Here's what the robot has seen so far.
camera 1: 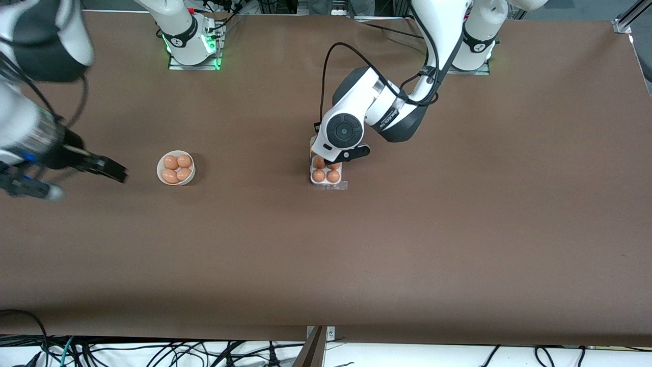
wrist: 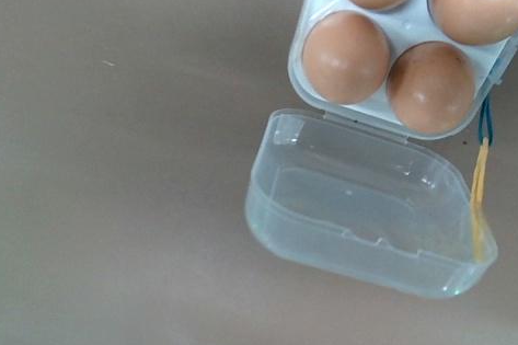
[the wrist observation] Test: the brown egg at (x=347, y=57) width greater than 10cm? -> no
